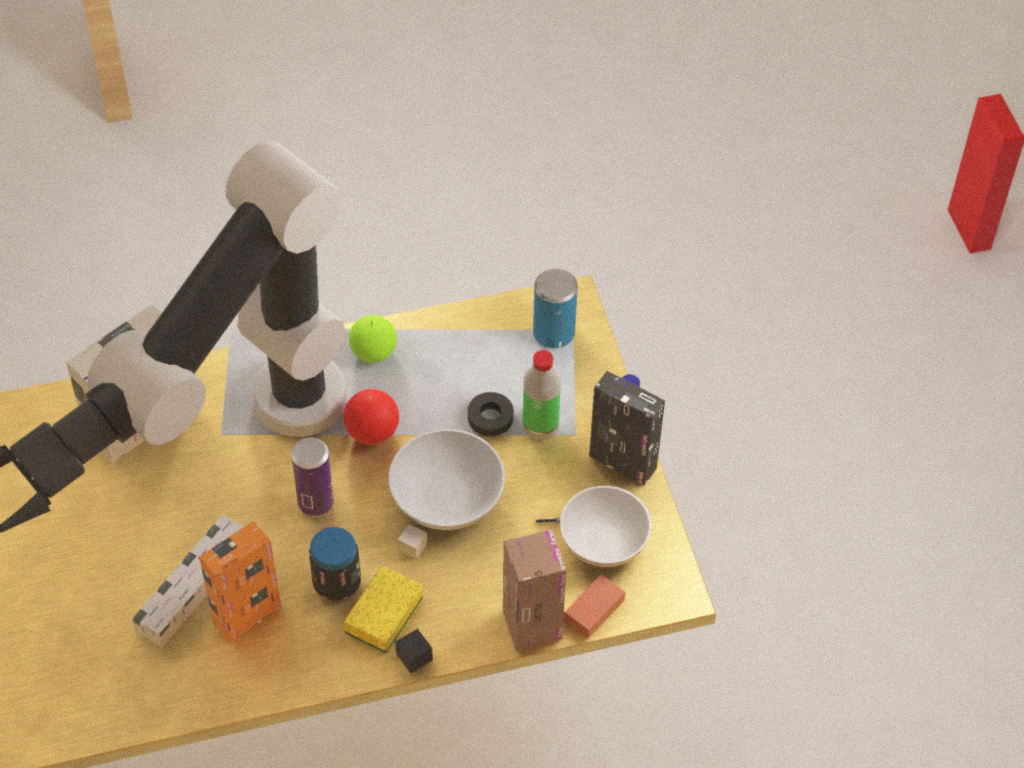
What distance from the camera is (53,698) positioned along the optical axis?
2840 millimetres

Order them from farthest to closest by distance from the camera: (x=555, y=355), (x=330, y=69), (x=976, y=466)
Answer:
(x=330, y=69) → (x=976, y=466) → (x=555, y=355)

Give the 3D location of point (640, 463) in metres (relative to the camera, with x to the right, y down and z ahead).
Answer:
(0.188, 0.116, 3.017)

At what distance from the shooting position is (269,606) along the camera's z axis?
2.902m

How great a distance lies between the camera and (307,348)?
9.661 ft

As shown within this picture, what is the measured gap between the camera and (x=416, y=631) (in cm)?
286.5

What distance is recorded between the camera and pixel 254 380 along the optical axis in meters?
3.122

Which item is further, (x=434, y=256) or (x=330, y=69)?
(x=330, y=69)

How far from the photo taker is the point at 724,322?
13.155 ft

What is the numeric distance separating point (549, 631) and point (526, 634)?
0.112 ft

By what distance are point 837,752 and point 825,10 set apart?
178.4 cm

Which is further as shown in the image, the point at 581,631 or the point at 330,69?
the point at 330,69

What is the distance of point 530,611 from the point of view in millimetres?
2812

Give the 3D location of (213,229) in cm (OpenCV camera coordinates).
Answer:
(-59.7, -30.9, 413.5)

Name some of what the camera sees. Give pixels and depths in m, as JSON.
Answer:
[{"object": "box", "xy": [240, 581], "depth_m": 2.800}]

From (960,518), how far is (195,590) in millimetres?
1519

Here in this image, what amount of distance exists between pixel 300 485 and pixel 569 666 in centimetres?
80.5

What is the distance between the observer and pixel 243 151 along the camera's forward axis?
4259mm
